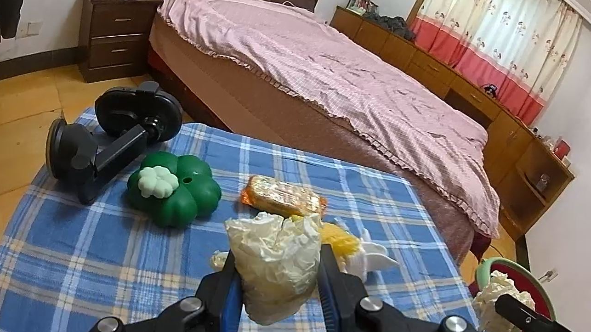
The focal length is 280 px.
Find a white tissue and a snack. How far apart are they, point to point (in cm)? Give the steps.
White tissue: pixel (277, 251), depth ≈ 10.2 cm
Snack: pixel (284, 199), depth ≈ 31.4 cm
Offset in the image plane ≈ 0.5 cm
Depth offset = 31.4 - 10.2 = 21.2 cm
Straight-line distance = √(offset in the image plane² + depth offset²) = √(0.5² + 21.2²) = 21.2 cm
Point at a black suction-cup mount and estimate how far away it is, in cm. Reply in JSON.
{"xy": [144, 116], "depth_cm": 28.9}
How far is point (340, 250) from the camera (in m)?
0.254
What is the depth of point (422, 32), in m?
2.712
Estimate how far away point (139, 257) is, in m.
0.215
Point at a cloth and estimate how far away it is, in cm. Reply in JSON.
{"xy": [440, 143], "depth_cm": 94.2}
